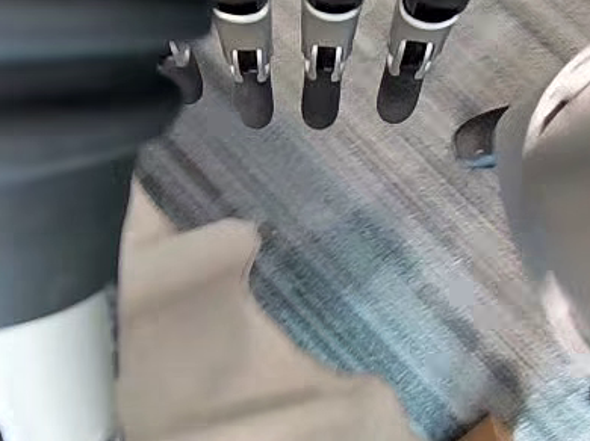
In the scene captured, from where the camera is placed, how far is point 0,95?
0.05m

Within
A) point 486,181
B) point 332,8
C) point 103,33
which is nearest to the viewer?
point 103,33

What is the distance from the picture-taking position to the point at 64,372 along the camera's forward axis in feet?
0.22

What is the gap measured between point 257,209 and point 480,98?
1.037 ft

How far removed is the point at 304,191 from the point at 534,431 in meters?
0.42

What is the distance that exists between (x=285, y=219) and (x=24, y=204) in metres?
0.58

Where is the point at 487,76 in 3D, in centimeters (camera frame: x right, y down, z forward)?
(23.0, -17.3, 55.0)

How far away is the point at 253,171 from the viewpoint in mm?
638

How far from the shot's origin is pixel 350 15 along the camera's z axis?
0.14m

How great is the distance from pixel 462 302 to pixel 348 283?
144 millimetres

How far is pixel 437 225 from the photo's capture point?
0.58 m

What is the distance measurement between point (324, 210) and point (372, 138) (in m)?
0.11

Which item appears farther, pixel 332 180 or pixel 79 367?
pixel 332 180

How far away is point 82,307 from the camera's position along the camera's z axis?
6.4 centimetres

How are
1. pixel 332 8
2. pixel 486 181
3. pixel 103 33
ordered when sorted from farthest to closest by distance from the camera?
pixel 486 181
pixel 332 8
pixel 103 33

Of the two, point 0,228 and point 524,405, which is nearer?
point 0,228

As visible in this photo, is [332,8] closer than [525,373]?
Yes

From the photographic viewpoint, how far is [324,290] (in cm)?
62.0

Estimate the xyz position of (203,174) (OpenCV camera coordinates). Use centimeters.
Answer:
(-13.2, -6.7, 65.9)

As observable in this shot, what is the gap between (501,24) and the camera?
0.54 metres

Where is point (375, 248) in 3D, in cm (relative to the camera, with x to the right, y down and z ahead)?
(10.6, 3.7, 60.0)

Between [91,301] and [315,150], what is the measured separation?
1.839ft

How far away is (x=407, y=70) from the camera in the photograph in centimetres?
15.0
